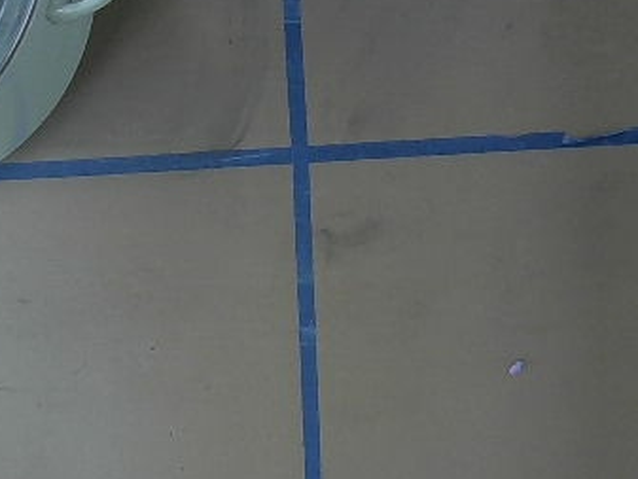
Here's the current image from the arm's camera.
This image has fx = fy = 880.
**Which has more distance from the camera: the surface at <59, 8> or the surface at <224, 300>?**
surface at <224, 300>

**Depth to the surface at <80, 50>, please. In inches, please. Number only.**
18.2

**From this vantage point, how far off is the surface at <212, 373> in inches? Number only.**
20.3

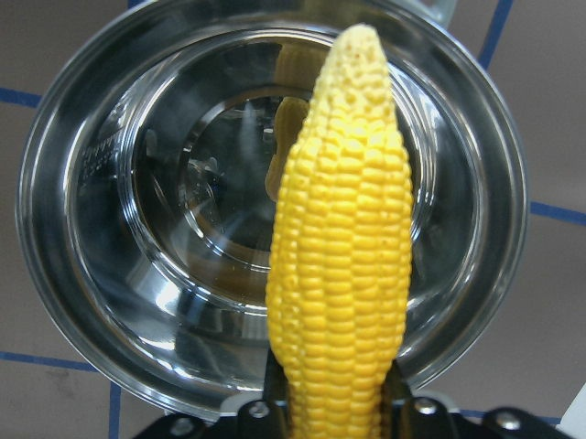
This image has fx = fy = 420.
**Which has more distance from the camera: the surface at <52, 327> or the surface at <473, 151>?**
surface at <52, 327>

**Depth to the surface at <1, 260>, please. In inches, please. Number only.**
13.7

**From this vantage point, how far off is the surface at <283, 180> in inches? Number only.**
5.2

